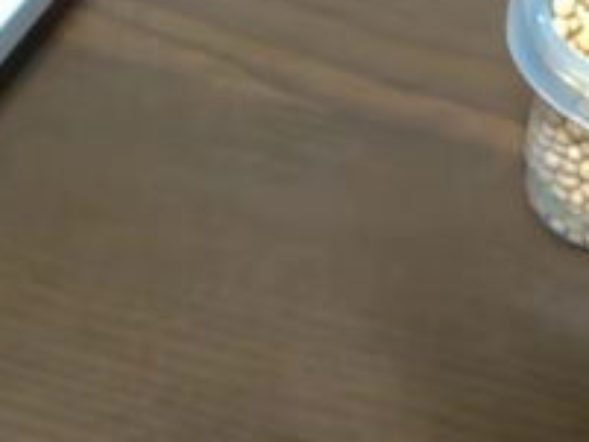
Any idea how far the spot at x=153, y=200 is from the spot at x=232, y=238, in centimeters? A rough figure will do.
3 cm
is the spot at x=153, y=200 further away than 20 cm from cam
yes
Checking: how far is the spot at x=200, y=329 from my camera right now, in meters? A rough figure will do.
0.26 m
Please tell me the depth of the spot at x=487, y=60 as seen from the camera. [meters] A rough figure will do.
0.34 m
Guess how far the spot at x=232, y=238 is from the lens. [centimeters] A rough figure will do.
28 cm
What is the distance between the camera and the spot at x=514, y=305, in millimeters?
269 mm
